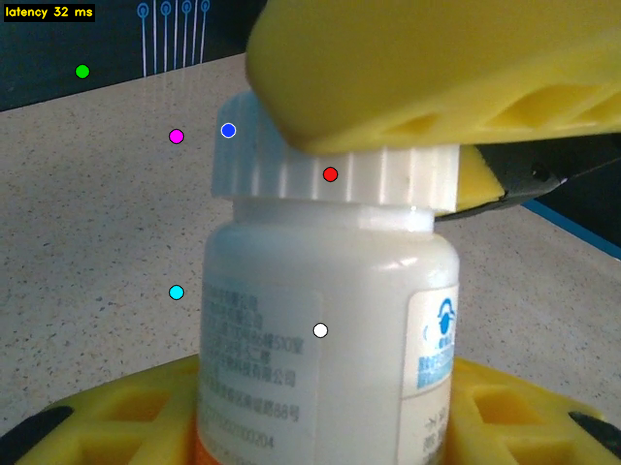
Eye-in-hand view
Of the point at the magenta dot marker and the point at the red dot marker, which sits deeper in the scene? the point at the magenta dot marker
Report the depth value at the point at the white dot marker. 5.3cm
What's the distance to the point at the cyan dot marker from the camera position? 30.5cm
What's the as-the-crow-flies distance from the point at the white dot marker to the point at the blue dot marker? 3.5cm
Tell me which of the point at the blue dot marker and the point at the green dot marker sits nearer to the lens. the point at the blue dot marker
